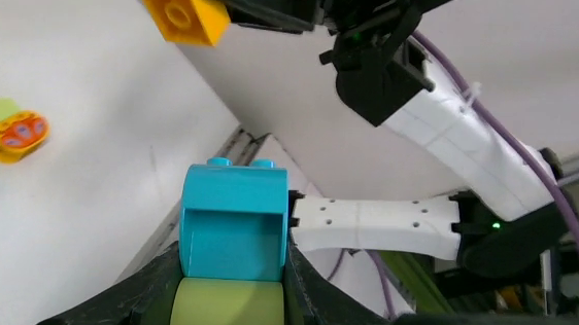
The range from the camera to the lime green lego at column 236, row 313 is 0.117 m.
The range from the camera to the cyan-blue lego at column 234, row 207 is 0.121 m.
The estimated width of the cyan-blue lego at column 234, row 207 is 0.033 m.
